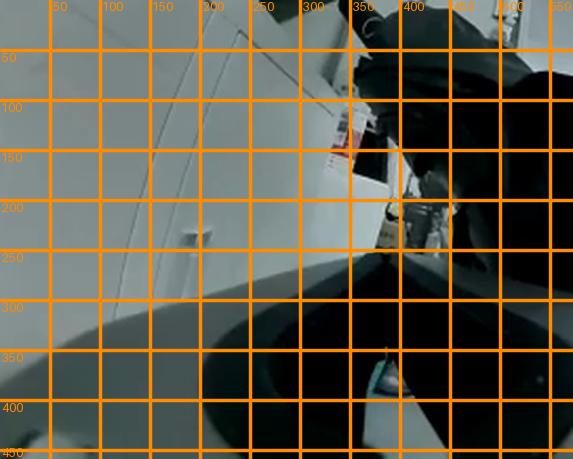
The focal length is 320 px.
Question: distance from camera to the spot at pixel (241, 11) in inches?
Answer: 7.2 inches.

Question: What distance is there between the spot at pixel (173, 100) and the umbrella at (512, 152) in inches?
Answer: 7.0 inches.

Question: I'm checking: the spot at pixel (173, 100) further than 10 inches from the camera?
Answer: No.

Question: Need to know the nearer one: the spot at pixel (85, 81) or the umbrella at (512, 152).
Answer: The umbrella at (512, 152).

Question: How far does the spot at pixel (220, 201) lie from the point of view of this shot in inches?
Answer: 10.3 inches.

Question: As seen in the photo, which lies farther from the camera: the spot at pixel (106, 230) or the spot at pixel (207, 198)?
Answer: The spot at pixel (207, 198).

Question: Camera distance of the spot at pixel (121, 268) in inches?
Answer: 7.6 inches.

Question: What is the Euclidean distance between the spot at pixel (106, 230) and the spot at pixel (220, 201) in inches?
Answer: 4.0 inches.

